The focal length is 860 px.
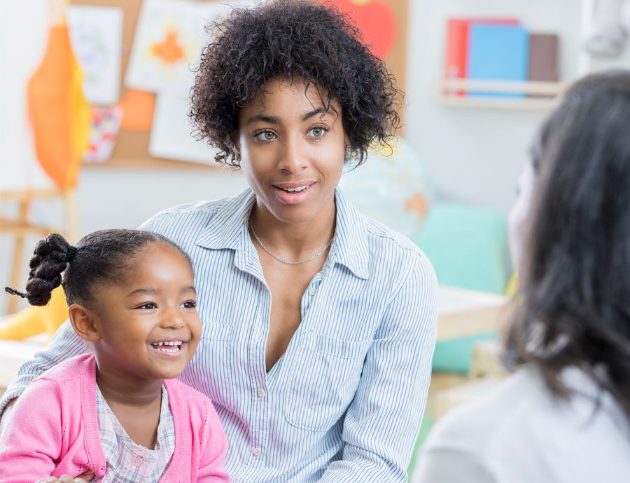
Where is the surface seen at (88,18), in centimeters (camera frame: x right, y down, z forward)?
(-88, -87, 337)

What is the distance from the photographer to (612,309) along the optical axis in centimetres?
71

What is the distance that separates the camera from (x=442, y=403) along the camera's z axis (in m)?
2.44

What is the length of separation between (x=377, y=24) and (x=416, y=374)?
2.64 meters

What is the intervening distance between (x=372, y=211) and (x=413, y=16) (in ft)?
4.94

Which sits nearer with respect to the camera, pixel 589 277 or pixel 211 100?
pixel 589 277

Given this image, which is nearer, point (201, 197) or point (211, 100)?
point (211, 100)

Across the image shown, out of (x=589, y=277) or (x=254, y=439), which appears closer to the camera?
(x=589, y=277)

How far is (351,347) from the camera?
1378 mm

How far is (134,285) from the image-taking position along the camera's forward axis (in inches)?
49.6

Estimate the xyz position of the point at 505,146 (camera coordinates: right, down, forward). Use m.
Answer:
(0.82, -0.41, 3.71)

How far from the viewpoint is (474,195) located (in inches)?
150

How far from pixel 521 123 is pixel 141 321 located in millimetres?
2739

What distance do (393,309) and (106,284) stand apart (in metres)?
0.44

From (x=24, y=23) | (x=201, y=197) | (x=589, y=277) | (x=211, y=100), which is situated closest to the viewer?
(x=589, y=277)

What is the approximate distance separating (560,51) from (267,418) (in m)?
2.69

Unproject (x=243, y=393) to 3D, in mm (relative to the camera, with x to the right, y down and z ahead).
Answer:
(-115, 243, 1380)

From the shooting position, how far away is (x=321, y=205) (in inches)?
55.6

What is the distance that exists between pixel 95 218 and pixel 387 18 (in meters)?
1.51

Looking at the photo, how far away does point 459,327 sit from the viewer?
2379 mm

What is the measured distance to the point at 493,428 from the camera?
0.71 metres

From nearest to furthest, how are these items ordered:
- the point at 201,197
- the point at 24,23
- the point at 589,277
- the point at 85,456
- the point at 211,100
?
the point at 589,277 < the point at 85,456 < the point at 211,100 < the point at 24,23 < the point at 201,197

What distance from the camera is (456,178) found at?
3.82m
